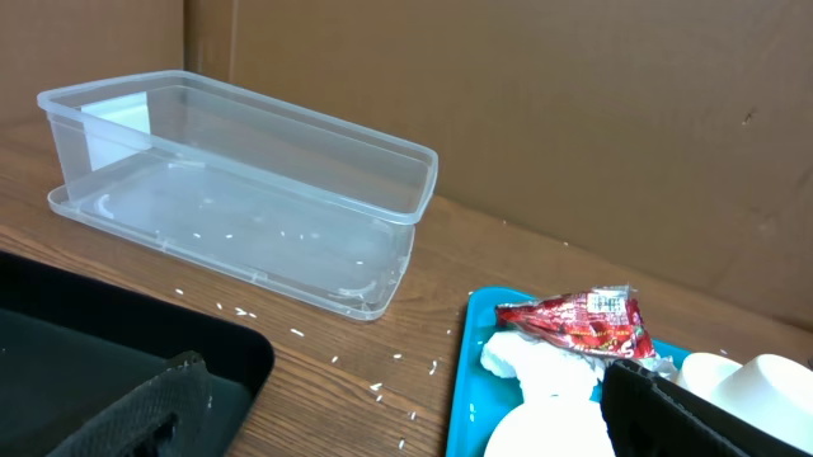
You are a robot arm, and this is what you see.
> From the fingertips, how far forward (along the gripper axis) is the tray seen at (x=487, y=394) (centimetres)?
Close to 15.8cm.
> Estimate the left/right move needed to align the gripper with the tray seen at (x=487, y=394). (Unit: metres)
My estimate is 0.062m right.
